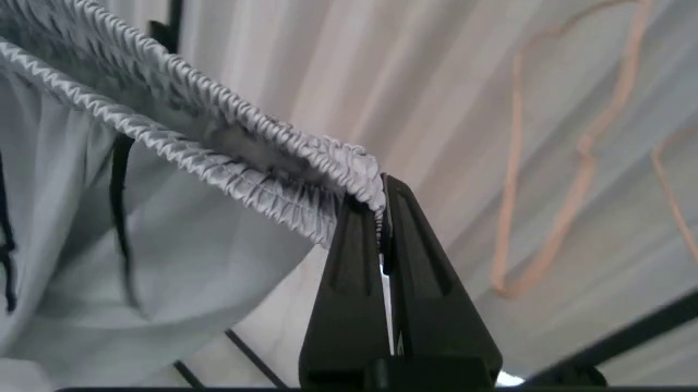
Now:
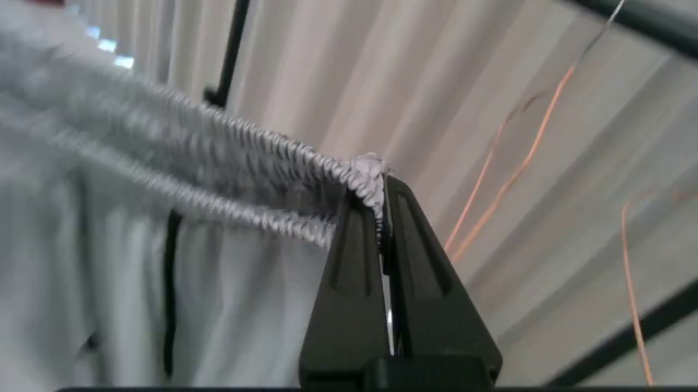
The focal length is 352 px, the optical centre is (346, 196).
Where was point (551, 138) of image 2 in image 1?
[560, 73]
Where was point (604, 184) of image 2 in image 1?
[617, 122]
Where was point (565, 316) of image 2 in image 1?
[567, 262]
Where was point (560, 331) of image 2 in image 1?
[560, 277]
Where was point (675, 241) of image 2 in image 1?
[690, 179]
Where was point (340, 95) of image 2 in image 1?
[318, 35]
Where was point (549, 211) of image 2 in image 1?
[554, 155]
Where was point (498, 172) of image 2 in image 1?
[500, 115]
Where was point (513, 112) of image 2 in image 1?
[517, 45]
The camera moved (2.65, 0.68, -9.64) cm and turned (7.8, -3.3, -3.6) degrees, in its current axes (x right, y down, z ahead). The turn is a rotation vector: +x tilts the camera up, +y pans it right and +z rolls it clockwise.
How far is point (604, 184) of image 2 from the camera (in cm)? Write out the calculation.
Match in image 1: (617, 122)
Lens distortion: small
Corrected for the turn = (617, 122) rotated by (-7.8, 3.3, 3.6) degrees = (649, 187)
Disparity in x = 649 - 604 = 45 px
Pixels from centre = 649 - 346 = 303 px
Depth = (focal length * move right - pixels from centre * move ahead) / disparity = (352 * 2.65 - 303 * (-9.64)) / 45 = (932.8 - (-2920.92)) / 45 = 3853.72 / 45 = 85.6 cm
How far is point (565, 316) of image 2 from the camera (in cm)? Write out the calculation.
Match in image 1: (567, 262)
Lens distortion: small
Corrected for the turn = (567, 262) rotated by (-7.8, 3.3, 3.6) degrees = (599, 333)
Disparity in x = 599 - 565 = 34 px
Pixels from centre = 599 - 346 = 253 px
Depth = (focal length * move right - pixels from centre * move ahead) / disparity = (352 * 2.65 - 253 * (-9.64)) / 34 = (932.8 - (-2438.92)) / 34 = 3371.72 / 34 = 99.2 cm
